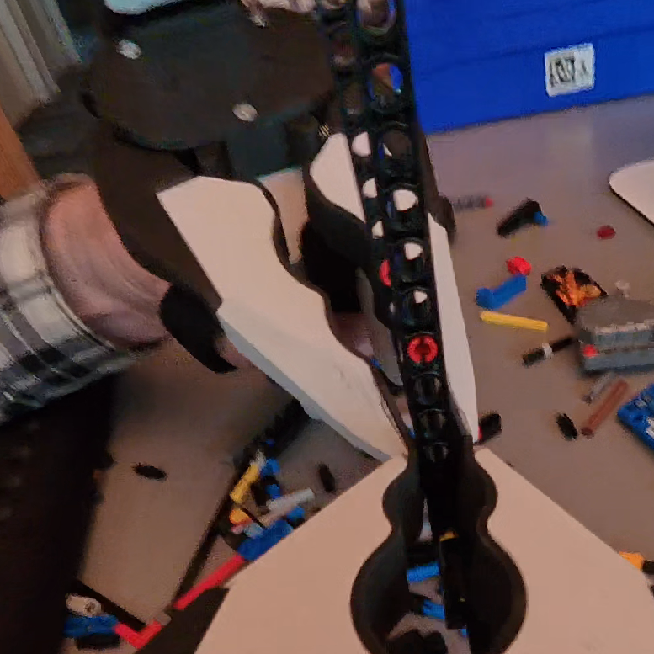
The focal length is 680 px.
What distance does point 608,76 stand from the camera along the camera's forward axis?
64.2cm

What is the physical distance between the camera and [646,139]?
1.841 ft

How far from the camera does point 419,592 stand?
0.749ft

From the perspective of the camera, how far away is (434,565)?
0.784ft

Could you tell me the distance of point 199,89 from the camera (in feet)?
0.751

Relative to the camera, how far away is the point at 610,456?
0.887ft

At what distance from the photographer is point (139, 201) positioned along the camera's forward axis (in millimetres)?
210

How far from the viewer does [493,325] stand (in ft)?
1.249
